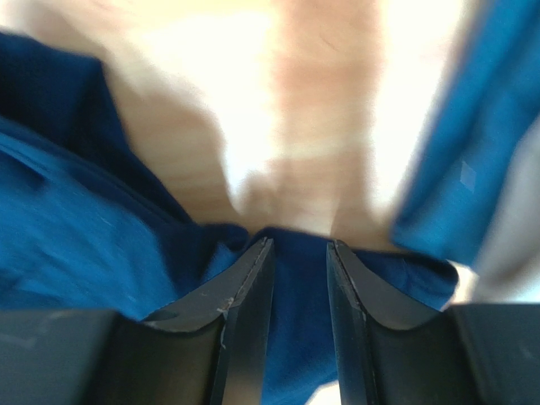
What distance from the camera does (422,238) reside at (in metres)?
0.13

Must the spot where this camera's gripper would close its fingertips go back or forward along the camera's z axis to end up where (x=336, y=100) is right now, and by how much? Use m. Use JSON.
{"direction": "back", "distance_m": 0.029}

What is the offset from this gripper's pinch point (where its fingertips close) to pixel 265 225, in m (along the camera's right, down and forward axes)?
(-0.013, -0.007, 0.003)

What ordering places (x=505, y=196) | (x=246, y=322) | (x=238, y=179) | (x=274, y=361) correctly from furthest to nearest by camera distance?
(x=274, y=361) → (x=238, y=179) → (x=505, y=196) → (x=246, y=322)

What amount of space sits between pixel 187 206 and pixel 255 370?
77 mm

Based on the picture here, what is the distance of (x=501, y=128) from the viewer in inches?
3.93

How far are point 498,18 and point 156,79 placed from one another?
107mm

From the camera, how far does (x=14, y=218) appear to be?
0.15 metres

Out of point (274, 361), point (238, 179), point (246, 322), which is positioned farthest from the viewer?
point (274, 361)

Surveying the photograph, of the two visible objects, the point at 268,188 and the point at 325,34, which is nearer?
the point at 325,34

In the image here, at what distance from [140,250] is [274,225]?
0.173 feet

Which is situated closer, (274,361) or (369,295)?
(369,295)

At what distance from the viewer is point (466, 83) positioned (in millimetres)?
108

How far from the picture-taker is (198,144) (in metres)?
0.14

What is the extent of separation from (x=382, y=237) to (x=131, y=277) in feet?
0.34

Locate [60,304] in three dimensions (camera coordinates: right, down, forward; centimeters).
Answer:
(-10.1, 4.9, 18.3)

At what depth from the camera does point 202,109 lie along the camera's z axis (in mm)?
129

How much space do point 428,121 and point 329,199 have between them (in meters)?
0.05

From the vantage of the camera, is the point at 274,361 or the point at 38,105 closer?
the point at 38,105

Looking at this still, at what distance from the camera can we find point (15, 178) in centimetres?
13.8

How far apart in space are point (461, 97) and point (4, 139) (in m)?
0.15

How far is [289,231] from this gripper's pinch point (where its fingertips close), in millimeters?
6

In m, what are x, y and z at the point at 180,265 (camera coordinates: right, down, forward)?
(-0.035, 0.025, 0.145)

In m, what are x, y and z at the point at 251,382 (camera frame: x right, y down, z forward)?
(-0.004, 0.044, 0.090)

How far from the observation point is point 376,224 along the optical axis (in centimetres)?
14.4

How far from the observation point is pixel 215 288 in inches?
3.60

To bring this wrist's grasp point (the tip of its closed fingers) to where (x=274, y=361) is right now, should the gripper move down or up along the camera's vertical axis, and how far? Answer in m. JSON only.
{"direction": "down", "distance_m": 0.054}
